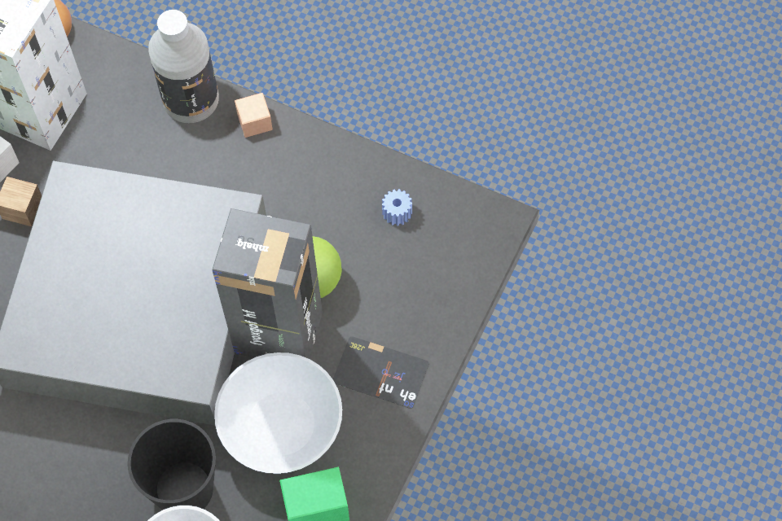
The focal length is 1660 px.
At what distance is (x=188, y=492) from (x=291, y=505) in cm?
11.8

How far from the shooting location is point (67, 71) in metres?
1.754

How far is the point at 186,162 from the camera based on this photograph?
5.863 feet

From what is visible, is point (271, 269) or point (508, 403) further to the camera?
point (508, 403)

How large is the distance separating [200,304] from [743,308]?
1154mm

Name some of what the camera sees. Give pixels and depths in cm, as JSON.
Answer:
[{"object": "cup", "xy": [173, 464], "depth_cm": 163.9}, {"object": "cube", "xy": [253, 115], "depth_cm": 177.4}]

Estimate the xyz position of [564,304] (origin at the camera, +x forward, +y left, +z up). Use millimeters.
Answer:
(2553, -267, -67)

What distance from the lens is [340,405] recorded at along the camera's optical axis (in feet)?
5.334

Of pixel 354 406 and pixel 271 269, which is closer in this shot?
pixel 271 269

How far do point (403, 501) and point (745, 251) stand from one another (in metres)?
0.666

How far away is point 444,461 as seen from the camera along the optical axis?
8.038ft

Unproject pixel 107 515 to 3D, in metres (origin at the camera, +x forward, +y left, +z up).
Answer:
(1.623, 0.276, -0.249)

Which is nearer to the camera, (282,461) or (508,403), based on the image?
(282,461)

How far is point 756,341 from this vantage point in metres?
2.522

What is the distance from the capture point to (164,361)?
1626 millimetres

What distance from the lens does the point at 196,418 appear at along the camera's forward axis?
165.2cm

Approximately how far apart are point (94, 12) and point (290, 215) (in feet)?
3.818

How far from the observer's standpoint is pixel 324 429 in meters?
1.642
